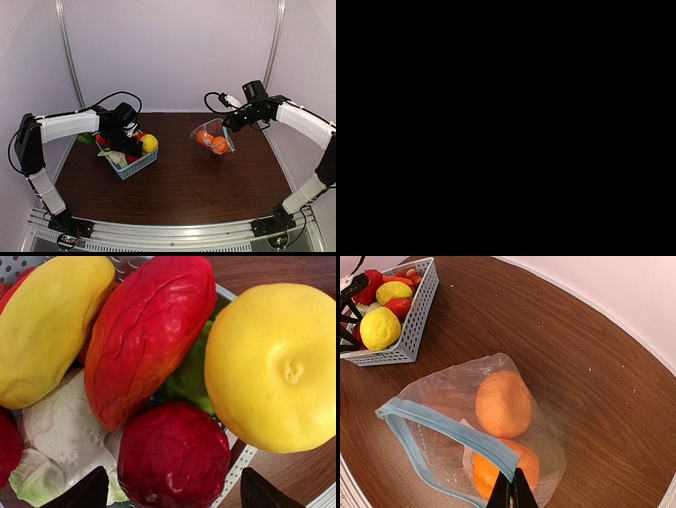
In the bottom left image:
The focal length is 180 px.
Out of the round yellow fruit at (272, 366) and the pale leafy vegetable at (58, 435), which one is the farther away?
The pale leafy vegetable
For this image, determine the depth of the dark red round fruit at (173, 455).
7.7 cm
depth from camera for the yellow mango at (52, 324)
6.7 cm
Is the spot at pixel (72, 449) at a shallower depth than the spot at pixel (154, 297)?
No
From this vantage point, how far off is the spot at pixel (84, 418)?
11.1 cm
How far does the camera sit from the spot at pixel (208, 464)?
8.0 cm
